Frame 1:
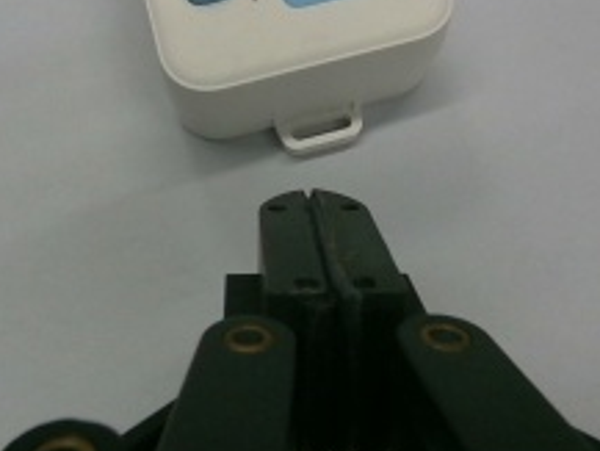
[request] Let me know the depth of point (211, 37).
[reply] From where the picture was taken, point (211, 37) is about 14 cm away.
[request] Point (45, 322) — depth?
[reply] From where the picture was taken, point (45, 322) is about 15 cm away.
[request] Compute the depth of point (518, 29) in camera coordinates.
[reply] Point (518, 29) lies at roughly 17 cm from the camera.
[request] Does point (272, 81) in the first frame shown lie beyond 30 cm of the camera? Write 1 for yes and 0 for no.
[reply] 0
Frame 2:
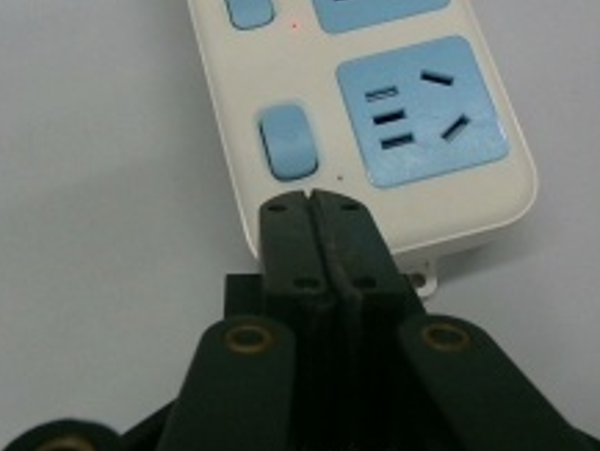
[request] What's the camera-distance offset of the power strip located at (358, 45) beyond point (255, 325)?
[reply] The offset in depth of the power strip located at (358, 45) relative to point (255, 325) is 8 cm.
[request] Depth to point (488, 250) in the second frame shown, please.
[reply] The z-distance from the camera to point (488, 250) in the second frame shown is 17 cm.
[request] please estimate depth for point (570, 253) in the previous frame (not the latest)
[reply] The camera sees point (570, 253) in the previous frame (not the latest) at a depth of 15 cm.
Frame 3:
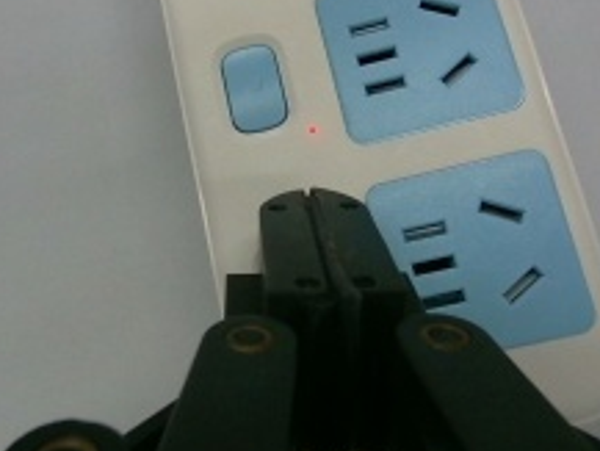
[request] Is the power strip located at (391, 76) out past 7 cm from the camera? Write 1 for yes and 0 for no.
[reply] 1
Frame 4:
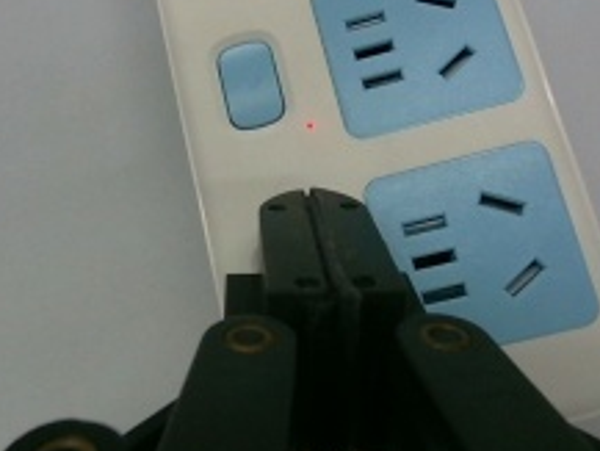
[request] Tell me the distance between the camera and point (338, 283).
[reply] The estimated depth of point (338, 283) from the camera is 8 cm.
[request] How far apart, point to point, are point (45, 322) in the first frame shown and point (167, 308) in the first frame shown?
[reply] Point (167, 308) in the first frame shown lies at a distance from point (45, 322) in the first frame shown of about 3 cm.
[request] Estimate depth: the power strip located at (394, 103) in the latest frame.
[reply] The range from the camera to the power strip located at (394, 103) in the latest frame is 12 cm.
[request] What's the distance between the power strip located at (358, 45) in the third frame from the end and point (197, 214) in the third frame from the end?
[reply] The straight-line distance between the power strip located at (358, 45) in the third frame from the end and point (197, 214) in the third frame from the end is 6 cm.
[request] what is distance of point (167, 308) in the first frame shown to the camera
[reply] Seen from the camera, point (167, 308) in the first frame shown lies at a depth of 15 cm.
